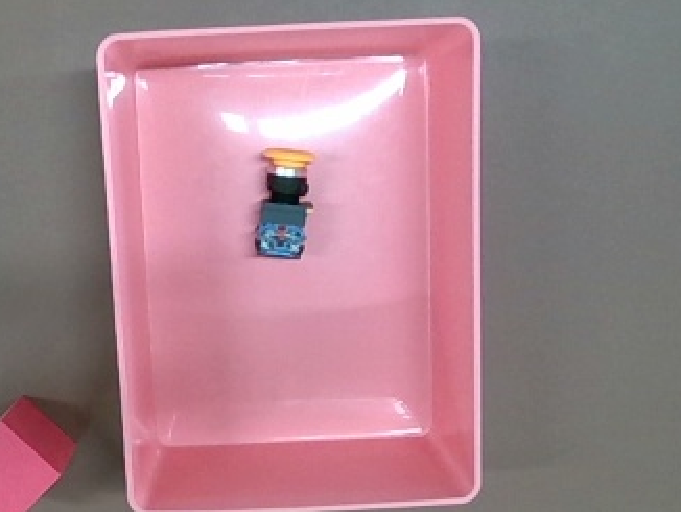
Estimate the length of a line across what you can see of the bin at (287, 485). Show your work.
Actual span: about 24.1 cm
Opposite edges: (110, 277), (480, 260)
Span in pixels = sqrt((480 - 110)^2 + (277 - 260)^2) = 370 px
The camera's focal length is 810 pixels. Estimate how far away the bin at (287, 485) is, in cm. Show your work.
Depth = focal length * actual span / span in pixels = 810 * 24.1 / 370 = 52.8 cm
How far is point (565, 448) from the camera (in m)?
0.639
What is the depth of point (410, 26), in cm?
50.3
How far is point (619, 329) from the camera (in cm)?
62.4
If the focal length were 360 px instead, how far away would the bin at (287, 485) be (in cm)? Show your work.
Depth = focal length * actual span / span in pixels = 360 * 24.1 / 370 = 23.4 cm
